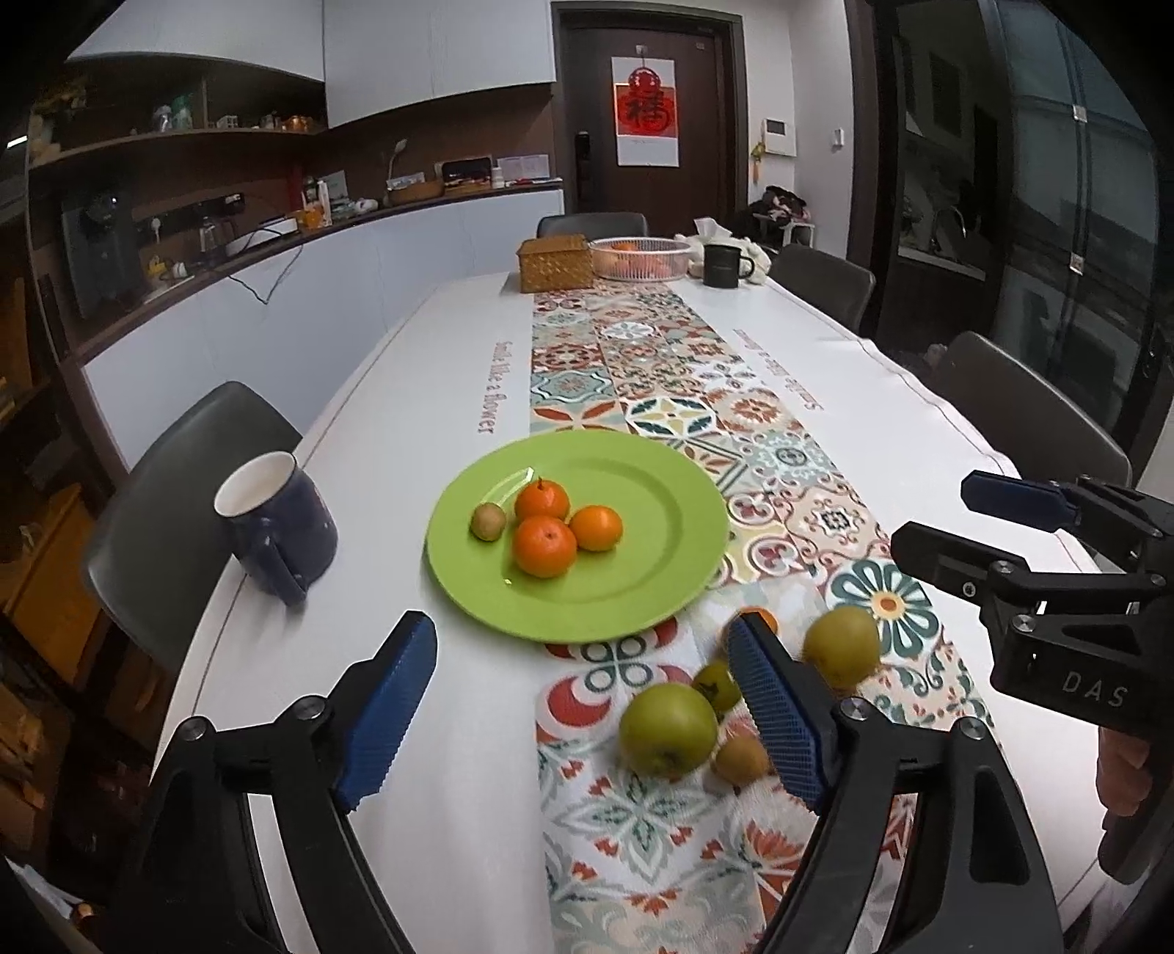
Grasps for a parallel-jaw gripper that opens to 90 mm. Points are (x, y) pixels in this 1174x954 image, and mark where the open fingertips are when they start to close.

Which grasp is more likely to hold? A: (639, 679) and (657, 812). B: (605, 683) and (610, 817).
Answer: A

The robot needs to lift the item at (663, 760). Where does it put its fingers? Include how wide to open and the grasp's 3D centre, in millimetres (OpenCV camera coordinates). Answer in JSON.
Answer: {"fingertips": [[602, 721], [730, 756]], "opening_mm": 69, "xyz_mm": [42, 121, 200]}

